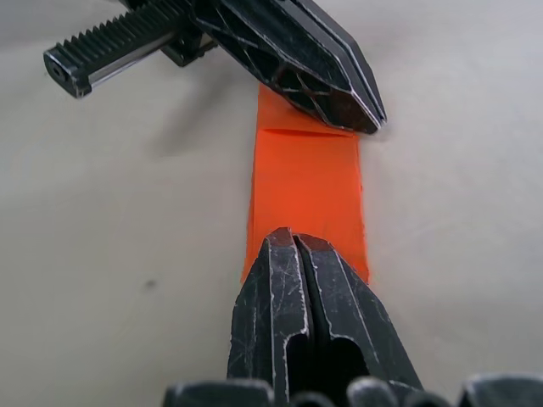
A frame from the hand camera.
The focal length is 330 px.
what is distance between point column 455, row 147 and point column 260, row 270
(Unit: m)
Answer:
Roughly 0.090 m.
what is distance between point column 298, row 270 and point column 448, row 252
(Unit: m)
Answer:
Roughly 0.058 m.
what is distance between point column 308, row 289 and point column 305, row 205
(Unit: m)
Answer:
Roughly 0.042 m.
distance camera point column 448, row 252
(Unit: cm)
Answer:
Estimated at 10.2 cm.
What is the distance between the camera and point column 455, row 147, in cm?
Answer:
That's 11.9 cm.
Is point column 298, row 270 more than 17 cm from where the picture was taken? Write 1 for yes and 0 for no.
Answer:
0
